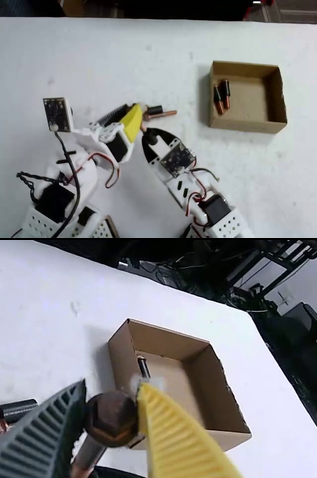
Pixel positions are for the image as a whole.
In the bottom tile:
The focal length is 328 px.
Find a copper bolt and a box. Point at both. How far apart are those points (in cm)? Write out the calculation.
Copper bolt: pixel (111, 417), depth ~ 11.3 cm
Box: pixel (165, 333), depth ~ 43.3 cm
Offset in the image plane ~ 7.1 cm
Depth offset = 43.3 - 11.3 = 32.0 cm
Total distance = sqrt(offset in the image plane**2 + depth offset**2) = sqrt(7.1**2 + 32.0**2) = 32.8 cm
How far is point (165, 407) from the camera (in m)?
0.112
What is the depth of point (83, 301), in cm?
46.1
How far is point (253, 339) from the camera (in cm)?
68.9
